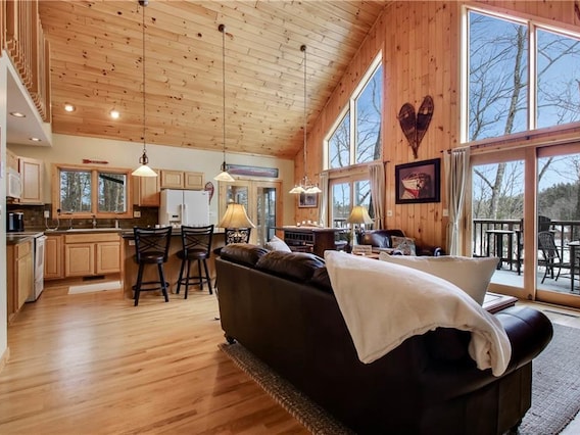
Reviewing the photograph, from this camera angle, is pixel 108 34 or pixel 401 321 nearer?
pixel 401 321

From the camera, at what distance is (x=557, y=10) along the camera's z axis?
3997 mm

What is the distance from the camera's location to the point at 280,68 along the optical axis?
21.4 feet

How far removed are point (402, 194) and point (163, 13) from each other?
488 centimetres

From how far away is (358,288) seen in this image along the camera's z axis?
142cm

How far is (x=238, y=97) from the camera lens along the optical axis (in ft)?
22.5

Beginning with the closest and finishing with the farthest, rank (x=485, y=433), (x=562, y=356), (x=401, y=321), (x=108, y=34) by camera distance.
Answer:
(x=401, y=321) → (x=485, y=433) → (x=562, y=356) → (x=108, y=34)

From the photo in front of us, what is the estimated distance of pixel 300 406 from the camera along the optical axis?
1.98 metres

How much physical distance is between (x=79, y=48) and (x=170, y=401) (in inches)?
219

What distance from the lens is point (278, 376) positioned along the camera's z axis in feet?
7.71

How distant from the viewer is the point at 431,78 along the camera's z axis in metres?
5.43

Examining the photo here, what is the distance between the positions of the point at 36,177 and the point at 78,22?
8.79 ft

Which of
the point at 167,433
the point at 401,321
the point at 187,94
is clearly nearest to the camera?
the point at 401,321

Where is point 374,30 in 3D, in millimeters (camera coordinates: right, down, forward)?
(1687, -3739, 6505)

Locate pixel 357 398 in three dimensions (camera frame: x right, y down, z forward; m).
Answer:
(0.33, 0.87, 1.58)

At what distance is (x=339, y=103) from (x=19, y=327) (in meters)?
6.70

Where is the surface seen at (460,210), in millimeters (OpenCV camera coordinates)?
(2668, -105, 5054)

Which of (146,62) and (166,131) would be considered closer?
(146,62)

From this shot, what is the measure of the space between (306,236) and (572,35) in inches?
179

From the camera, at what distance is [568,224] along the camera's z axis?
4.06 meters

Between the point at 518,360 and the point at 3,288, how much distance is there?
351cm

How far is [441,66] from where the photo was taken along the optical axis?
5.28 metres

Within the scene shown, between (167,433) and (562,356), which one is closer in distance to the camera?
(167,433)
